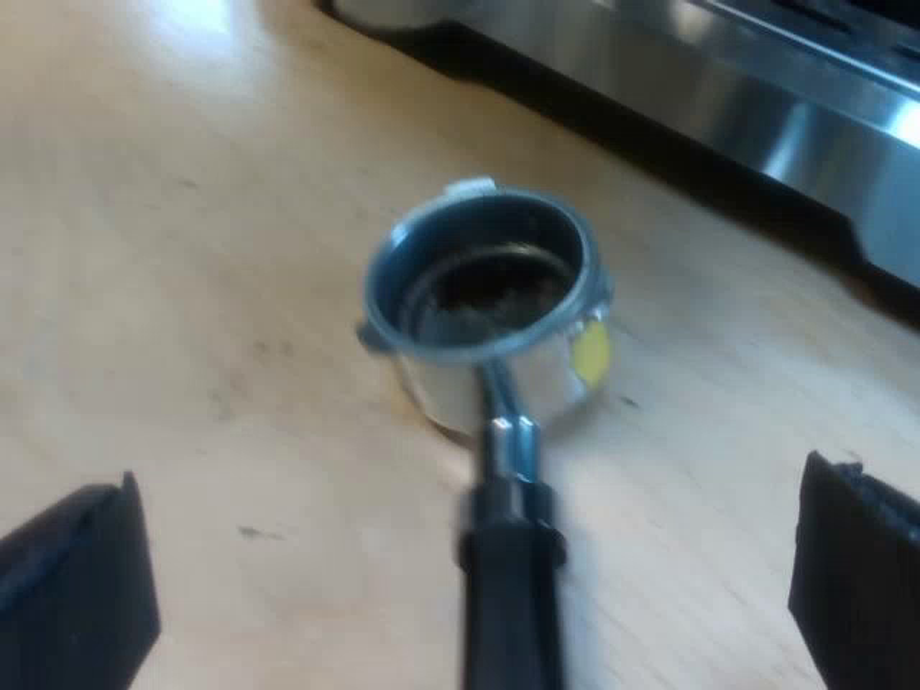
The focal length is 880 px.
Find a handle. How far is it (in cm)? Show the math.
Location: (509, 559)
Opposite edges: (466, 605), (556, 605)
Size in the image = 556 - 466 = 90 px
Actual size ~ 1.9 cm
Depth = focal length * actual size / size in the image = 880 * 1.9 / 90 = 18.6 cm
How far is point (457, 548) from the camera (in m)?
0.213
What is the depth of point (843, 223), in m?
0.252
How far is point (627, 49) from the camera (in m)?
0.264
